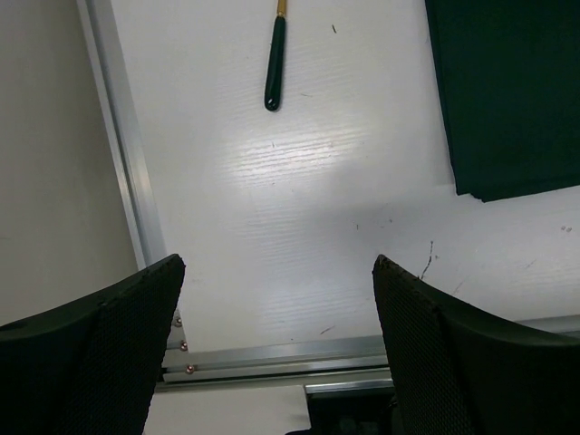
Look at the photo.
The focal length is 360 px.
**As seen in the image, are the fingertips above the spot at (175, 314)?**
Yes.

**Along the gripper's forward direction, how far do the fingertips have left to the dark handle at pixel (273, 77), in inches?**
9.0 in or so.

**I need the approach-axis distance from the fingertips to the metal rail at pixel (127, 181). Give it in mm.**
190 mm.

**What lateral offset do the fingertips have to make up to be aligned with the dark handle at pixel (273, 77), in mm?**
Maybe 12 mm to the left.

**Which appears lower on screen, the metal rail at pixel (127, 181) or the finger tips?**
The finger tips are lower in the photo.

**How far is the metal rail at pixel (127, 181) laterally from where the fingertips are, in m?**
Looks like 0.170 m to the left.

